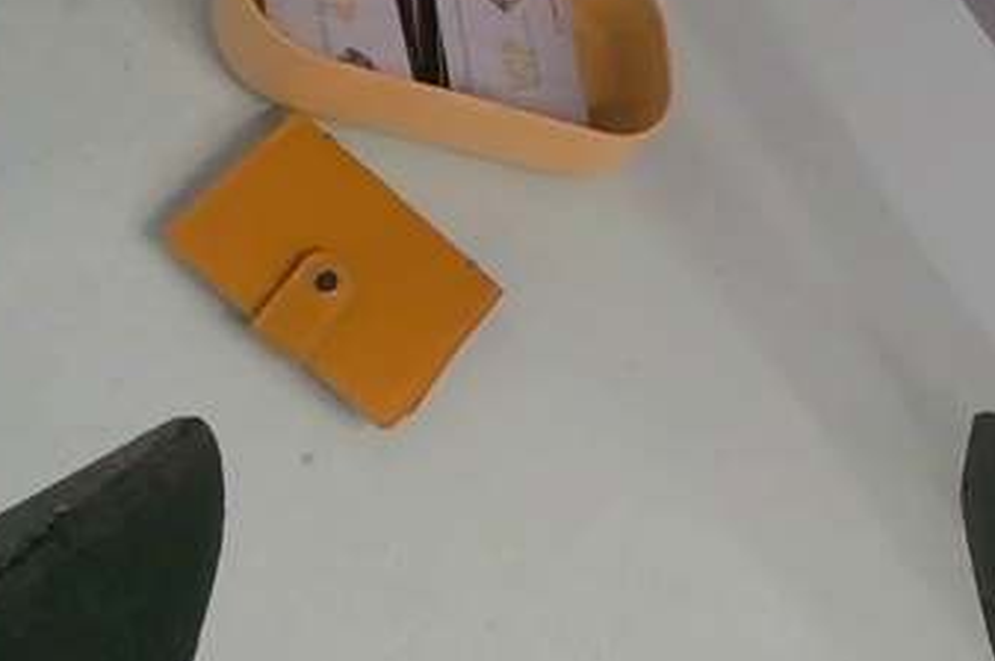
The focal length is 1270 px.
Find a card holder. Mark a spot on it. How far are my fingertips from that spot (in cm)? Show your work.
Where the fingertips would meet: pixel (589, 439), depth ≈ 14.9 cm
Card holder: pixel (349, 281), depth ≈ 45.4 cm
Forward = object depth - fingertip depth = 45.4 - 14.9 = 30.5 cm
Right of the fingertips ≈ -8.9 cm
Down from the fingertips ≈ -2.0 cm
Distance = √(forward² + right² + down²) = √(30.5² + (-8.9)² + (-2.0)²) = 31.8 cm
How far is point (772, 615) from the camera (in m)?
0.513
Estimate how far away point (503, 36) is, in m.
0.542
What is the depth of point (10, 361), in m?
0.398
